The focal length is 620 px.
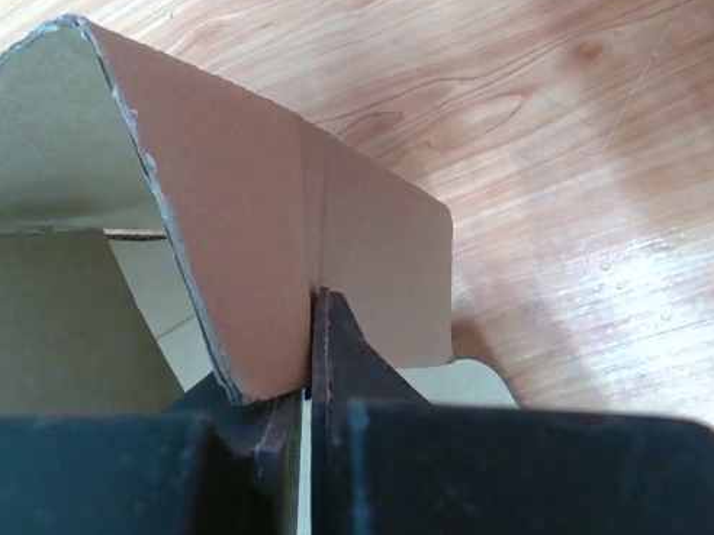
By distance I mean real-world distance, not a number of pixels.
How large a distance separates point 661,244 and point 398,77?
0.130 meters

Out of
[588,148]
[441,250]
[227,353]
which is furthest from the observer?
[588,148]

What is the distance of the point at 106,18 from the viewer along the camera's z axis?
0.995 ft

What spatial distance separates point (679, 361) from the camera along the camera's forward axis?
0.267m

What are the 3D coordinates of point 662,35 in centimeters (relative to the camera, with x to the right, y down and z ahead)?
(12.1, -9.3, 25.2)

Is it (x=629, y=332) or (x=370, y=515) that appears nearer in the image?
(x=370, y=515)

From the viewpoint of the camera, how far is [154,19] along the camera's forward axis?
0.297 m

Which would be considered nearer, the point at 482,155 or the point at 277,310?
the point at 277,310

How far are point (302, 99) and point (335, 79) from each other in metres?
0.018

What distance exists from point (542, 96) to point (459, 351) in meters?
0.116

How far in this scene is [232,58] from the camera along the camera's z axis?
29.1cm

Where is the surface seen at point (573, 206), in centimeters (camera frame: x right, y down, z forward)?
(9.0, -2.6, 26.8)

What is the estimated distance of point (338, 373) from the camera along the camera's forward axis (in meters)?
0.095

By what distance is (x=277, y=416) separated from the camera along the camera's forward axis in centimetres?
7.9

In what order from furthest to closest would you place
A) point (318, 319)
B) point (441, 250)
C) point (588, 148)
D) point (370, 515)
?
point (588, 148)
point (441, 250)
point (318, 319)
point (370, 515)

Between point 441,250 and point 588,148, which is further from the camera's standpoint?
point 588,148

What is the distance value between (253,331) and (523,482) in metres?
0.069

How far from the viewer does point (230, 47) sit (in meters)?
0.291

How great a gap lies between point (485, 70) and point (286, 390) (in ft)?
0.707

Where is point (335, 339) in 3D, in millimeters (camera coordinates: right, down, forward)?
(-4, 13, 111)

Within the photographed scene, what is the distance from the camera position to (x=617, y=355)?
0.891 ft

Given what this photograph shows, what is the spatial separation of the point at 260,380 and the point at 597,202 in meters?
0.214

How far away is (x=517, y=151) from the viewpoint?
27.0 centimetres
